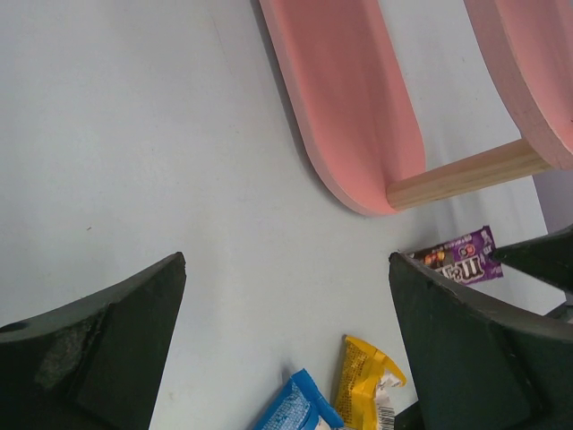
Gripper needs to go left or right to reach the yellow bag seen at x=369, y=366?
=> Right
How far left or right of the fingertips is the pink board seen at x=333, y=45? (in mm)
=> Right 49 millimetres
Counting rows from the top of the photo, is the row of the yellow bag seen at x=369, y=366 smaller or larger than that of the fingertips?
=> Larger
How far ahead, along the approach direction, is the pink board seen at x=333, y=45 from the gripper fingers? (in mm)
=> 290 millimetres
